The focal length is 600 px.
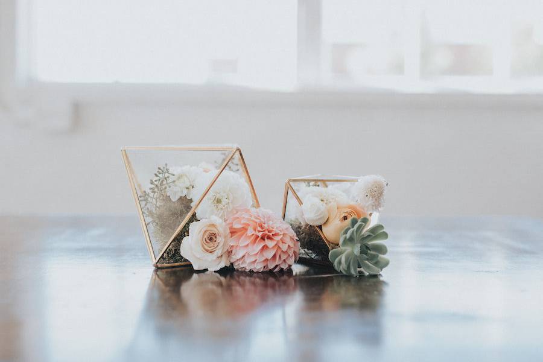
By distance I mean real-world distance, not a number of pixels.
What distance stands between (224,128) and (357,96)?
62 cm

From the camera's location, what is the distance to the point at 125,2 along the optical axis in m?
2.76

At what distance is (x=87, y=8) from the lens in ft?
9.11

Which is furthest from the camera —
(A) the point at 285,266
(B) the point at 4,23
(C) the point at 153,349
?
(B) the point at 4,23

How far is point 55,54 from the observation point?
9.11 feet

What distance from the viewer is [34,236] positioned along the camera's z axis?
1.08 m

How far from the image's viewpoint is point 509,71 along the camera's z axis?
2861 millimetres

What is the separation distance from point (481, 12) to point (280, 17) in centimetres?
96

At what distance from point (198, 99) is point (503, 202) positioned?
1.49 meters

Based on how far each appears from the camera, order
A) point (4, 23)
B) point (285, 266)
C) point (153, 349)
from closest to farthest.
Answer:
1. point (153, 349)
2. point (285, 266)
3. point (4, 23)

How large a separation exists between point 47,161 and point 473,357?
8.36 feet

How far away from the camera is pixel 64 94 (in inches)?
106

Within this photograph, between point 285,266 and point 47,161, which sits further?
point 47,161

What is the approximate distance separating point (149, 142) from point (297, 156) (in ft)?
2.23

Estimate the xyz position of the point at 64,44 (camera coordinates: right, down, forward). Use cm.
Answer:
(-96, -63, 278)

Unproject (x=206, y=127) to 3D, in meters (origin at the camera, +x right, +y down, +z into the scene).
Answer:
(-0.30, -0.24, 2.73)

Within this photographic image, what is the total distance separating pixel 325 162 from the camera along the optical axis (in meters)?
2.75

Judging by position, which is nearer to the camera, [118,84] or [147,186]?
[147,186]

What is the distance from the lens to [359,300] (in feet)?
2.11

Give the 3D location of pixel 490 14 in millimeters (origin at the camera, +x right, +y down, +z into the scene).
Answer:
(1042, -795, 2854)

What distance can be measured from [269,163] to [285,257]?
1957 mm

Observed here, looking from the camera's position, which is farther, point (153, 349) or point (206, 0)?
point (206, 0)

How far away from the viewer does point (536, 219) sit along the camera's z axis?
56.4 inches
